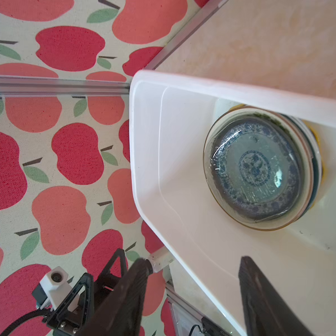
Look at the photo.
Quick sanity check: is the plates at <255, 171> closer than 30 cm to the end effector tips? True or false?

true

